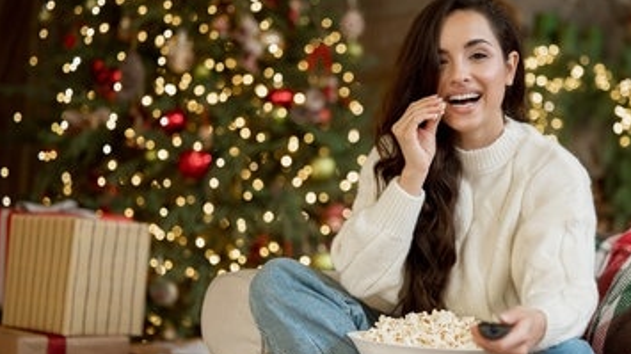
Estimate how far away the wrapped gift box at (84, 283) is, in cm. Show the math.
Edge pixels: (4, 275), (147, 274)
Actual span ≈ 33.1 cm
Apparent span = √((147 − 4)² + (275 − 274)²) = 143 px
Focal length ≈ 1200 px
Distance = focal length × actual span / apparent span = 1200 × 33.1 / 143 = 277.8 cm
